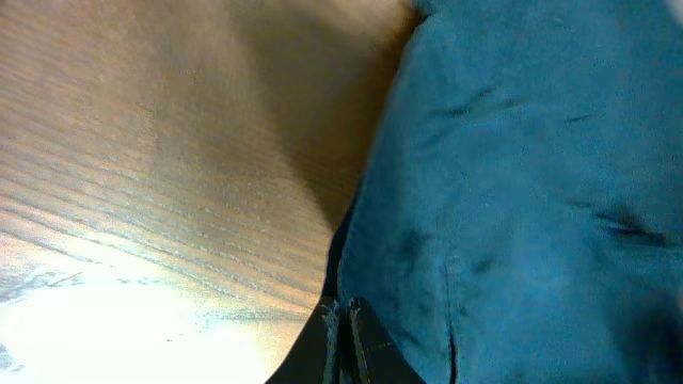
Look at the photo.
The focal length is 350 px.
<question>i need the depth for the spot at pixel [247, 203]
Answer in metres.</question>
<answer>0.21</answer>
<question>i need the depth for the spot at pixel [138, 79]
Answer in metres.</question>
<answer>0.19</answer>
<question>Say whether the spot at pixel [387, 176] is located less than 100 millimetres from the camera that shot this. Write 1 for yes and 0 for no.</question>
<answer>0</answer>
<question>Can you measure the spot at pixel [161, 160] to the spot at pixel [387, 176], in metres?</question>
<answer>0.14</answer>
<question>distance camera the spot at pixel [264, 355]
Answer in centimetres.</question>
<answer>22</answer>
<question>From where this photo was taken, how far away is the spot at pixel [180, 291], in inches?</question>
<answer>8</answer>
